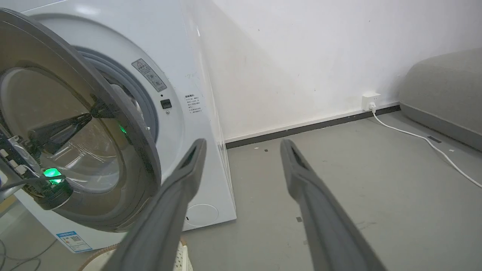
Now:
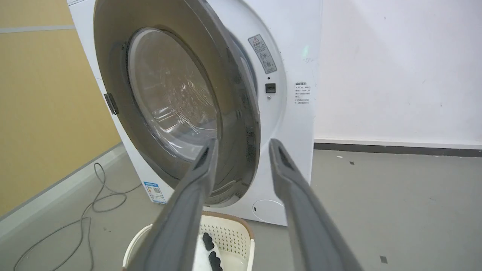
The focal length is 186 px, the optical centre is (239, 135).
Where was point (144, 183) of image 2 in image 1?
[57, 235]
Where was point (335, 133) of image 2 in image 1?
[247, 129]
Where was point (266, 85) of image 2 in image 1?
[161, 102]
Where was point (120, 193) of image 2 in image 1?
[31, 258]
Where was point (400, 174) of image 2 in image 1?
[301, 149]
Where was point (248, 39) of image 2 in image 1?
[132, 63]
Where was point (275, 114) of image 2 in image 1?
[178, 126]
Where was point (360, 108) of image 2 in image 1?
[260, 104]
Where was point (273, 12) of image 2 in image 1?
[147, 39]
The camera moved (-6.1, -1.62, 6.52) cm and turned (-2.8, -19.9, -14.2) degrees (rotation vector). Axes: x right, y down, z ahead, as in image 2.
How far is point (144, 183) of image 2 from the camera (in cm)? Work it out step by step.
In image 1: (57, 235)
Lens distortion: too large to triangulate
Depth: about 72.6 cm
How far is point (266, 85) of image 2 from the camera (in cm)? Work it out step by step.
In image 1: (161, 102)
Lens distortion: small
Without the rotation = (161, 102) rotated by (2.8, 19.9, 14.2) degrees = (239, 86)
Shift in x = 239 - 266 = -27 px
Pixels from centre = 239 - 239 = 0 px
Depth = (focal length * move right - pixels from centre * move ahead) / shift = (186 * (-6.1) - 0 * 6.52) / (-27) = (-1134.6 - 0) / (-27) = -1134.6 / (-27) = 42.0 cm
